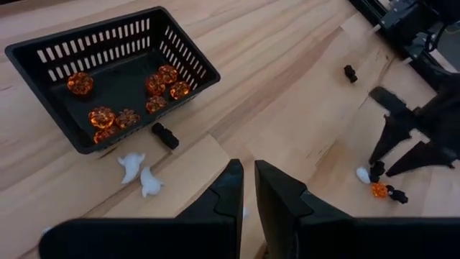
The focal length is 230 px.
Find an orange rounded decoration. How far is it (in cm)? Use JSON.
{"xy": [80, 81], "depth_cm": 24.1}
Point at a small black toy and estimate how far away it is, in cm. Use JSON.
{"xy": [160, 130], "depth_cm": 25.6}
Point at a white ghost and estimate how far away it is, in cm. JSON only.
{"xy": [133, 159], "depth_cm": 23.4}
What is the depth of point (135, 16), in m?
0.248
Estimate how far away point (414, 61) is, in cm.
56.8
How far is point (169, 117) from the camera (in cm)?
27.6
